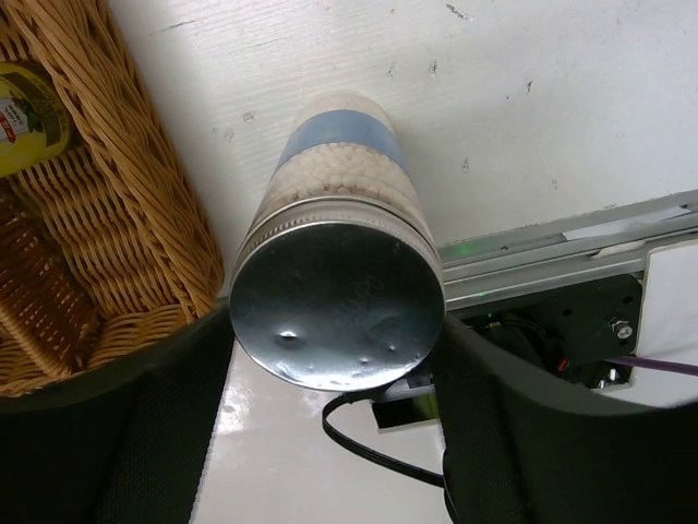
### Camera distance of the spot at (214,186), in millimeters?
249 mm

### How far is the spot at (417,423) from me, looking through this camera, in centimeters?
36.1 cm

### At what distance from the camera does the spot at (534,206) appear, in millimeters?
259 mm

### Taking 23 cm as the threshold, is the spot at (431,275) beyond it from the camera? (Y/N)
N

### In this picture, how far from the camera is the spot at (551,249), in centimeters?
28.0 cm

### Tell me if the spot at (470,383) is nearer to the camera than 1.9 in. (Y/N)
N

